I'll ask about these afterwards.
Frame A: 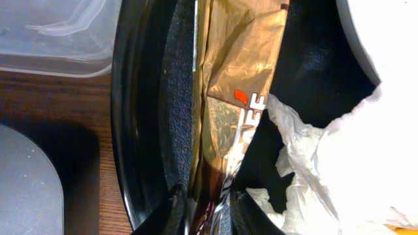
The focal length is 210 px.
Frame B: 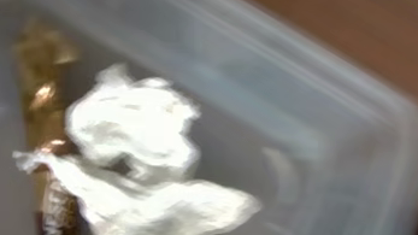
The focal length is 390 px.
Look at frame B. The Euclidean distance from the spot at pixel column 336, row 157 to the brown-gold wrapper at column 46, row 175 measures eighteen centimetres.
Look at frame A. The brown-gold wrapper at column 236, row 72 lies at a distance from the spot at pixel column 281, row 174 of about seven centimetres.
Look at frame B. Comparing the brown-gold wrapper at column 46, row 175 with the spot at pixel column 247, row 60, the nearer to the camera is the brown-gold wrapper at column 46, row 175.
